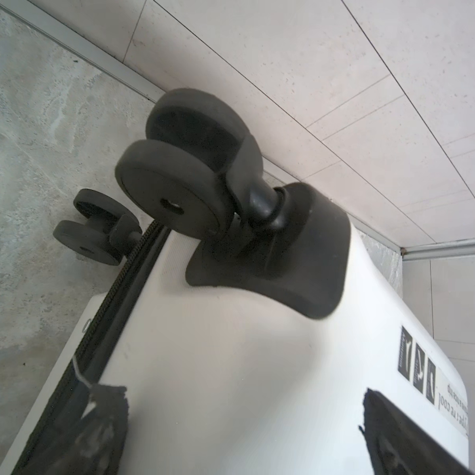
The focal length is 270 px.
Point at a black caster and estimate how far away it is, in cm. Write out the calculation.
Location: (103, 240)
Opposite edges: (83, 255), (117, 202)
Span in the image = √((117 − 83)² + (255 − 202)²) = 63 px
Physical span ≈ 5.4 cm
Depth = focal length × physical span / span in the image = 270 × 5.4 / 63 = 23.1 cm
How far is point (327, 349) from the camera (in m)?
0.11
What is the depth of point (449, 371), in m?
0.24
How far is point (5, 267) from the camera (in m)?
0.22
